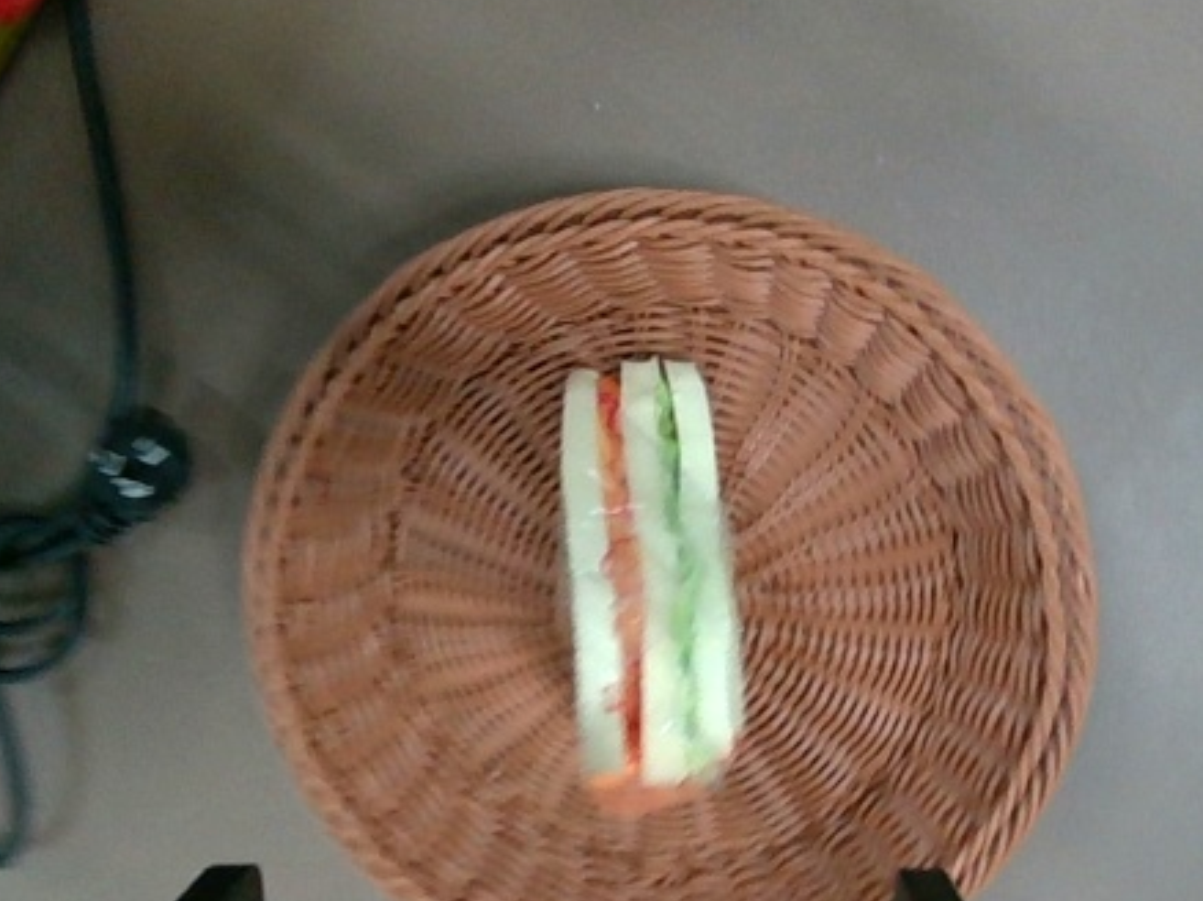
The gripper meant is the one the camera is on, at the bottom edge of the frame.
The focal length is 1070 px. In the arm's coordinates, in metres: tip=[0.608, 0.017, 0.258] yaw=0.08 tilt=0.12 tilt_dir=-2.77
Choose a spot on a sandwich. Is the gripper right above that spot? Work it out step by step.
Sandwich: pixel (646, 575)
Where the gripper would land: (681, 618)
Offset right in the picture: about -0.010 m
Offset up in the picture: about 0.010 m
Picture right, in the arm's axes = (cos(yaw), sin(yaw)) = (cos(0.08), sin(0.08)) = (0.997, 0.080)
Picture up, in the arm's axes = (-sin(yaw), cos(yaw)) = (-0.080, 0.997)
Move = offset right * picture right + offset up * picture up = -0.010 * (0.997, 0.080) + 0.010 * (-0.080, 0.997) = (-0.011, 0.009) m
Goal = tip + move = (0.608, 0.017) + (-0.011, 0.009) = (0.597, 0.026) m
Length of the move = sqrt((-0.011)^2 + 0.009^2) = 0.014 m
Lined up (within 0.02 m)? 0.014 < 0.02, so yes
